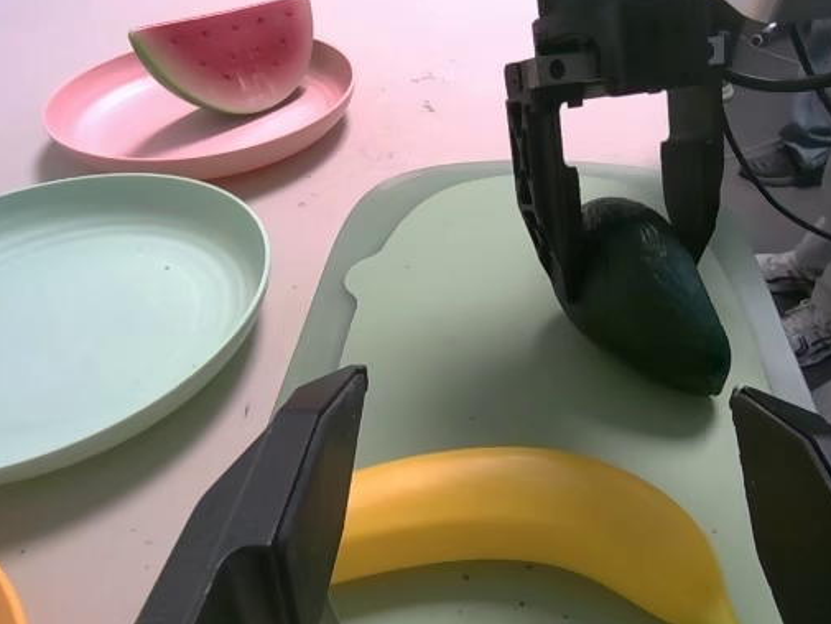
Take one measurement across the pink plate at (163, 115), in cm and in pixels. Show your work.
Real size ≈ 19.4 cm
Endpoints: (45, 123), (345, 105)
Size in the image = √((345 - 45)² + (123 - 105)²) = 301 px
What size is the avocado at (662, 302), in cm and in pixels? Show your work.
Real size ≈ 7.3 cm
Endpoints: (581, 248), (730, 347)
Size in the image = √((730 - 581)² + (347 - 248)²) = 179 px
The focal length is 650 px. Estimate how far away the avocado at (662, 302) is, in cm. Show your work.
Depth = focal length · real size / size in the image = 650 · 7.3 / 179 = 26.5 cm
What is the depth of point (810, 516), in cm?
9.5
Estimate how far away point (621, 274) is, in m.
0.265
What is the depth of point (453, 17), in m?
0.619
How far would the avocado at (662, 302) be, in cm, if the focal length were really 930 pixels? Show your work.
Depth = focal length · real size / size in the image = 930 · 7.3 / 179 = 37.9 cm
